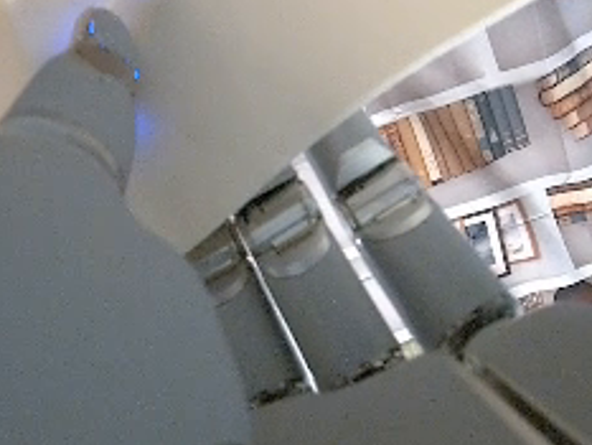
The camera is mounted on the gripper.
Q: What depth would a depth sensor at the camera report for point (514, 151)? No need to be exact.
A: 922 mm
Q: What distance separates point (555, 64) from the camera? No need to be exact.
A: 892 mm
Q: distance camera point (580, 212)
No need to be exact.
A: 935 mm
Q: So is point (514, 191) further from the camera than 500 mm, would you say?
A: Yes
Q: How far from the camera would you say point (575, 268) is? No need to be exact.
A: 949 mm
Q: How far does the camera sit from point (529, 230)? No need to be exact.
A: 929 mm
